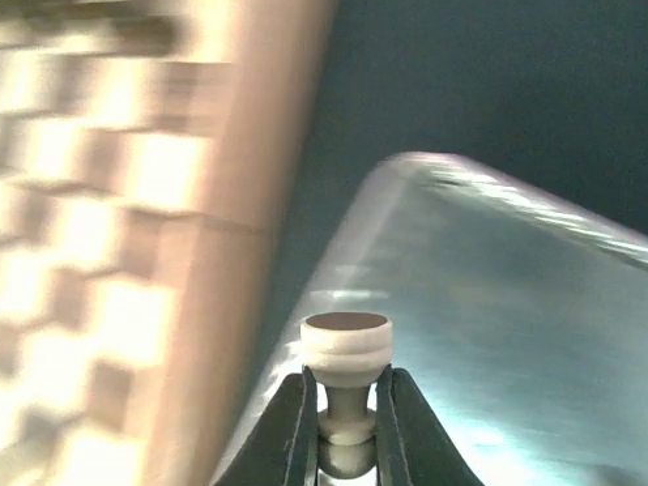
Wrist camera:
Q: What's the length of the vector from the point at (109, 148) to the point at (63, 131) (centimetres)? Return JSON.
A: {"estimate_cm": 2.8}
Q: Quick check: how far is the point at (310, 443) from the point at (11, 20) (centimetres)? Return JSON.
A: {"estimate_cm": 25.6}
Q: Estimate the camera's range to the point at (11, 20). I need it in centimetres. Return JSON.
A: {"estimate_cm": 23.8}
